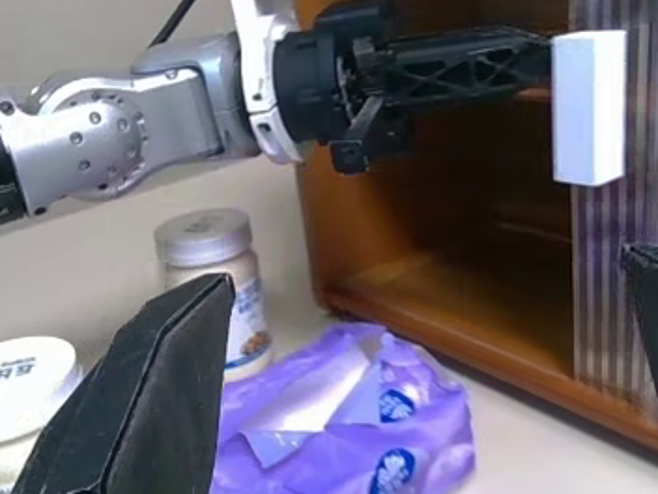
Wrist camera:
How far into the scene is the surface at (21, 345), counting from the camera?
292mm.

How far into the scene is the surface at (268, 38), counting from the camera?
300mm.

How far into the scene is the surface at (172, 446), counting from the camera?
81mm.

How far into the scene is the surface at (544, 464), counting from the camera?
339mm.

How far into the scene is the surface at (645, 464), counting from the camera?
330mm.

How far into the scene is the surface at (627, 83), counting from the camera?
286mm.

